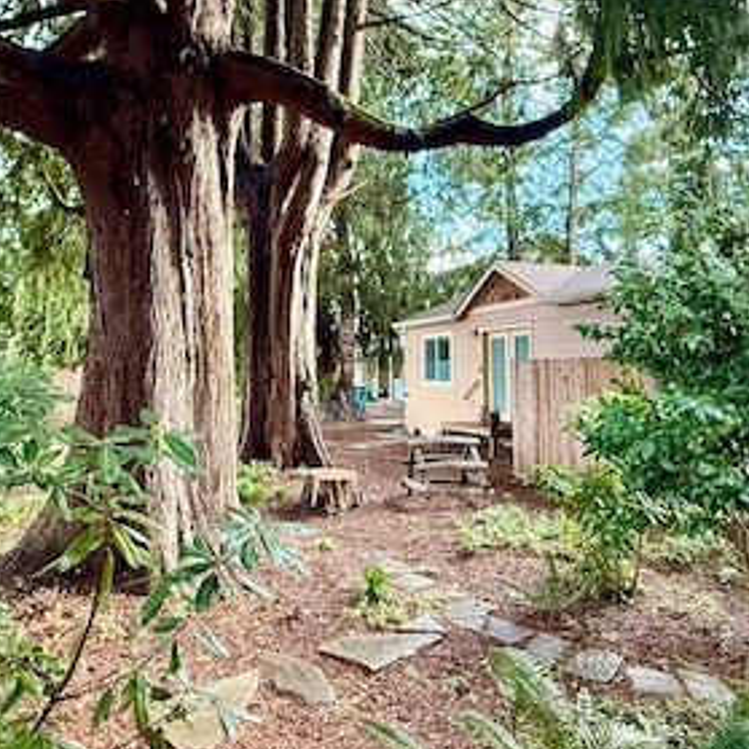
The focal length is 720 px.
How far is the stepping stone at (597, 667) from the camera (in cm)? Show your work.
Opposite edges: (565, 663), (622, 671)
Physical span ≈ 26.2 cm
Span in the image = √((622 - 565)² + (671 - 663)²) = 58 px
Distance from the camera = focal length · physical span / span in the image = 720 · 26.2 / 58 = 325.2 cm
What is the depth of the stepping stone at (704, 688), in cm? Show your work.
Opposite edges: (680, 680), (733, 692)
Physical span ≈ 23.2 cm
Span in the image = √((733 - 680)² + (692 - 680)²) = 54 px
Distance from the camera = focal length · physical span / span in the image = 720 · 23.2 / 54 = 309.3 cm
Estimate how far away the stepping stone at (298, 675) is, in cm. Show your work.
Opposite edges: (260, 662), (336, 691)
Physical span ≈ 33.9 cm
Span in the image = √((336 - 260)² + (691 - 662)²) = 81 px
Distance from the camera = focal length · physical span / span in the image = 720 · 33.9 / 81 = 301.3 cm
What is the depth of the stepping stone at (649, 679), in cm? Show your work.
Opposite edges: (627, 679), (679, 683)
Physical span ≈ 22.9 cm
Span in the image = √((679 - 627)² + (683 - 679)²) = 52 px
Distance from the camera = focal length · physical span / span in the image = 720 · 22.9 / 52 = 317.1 cm
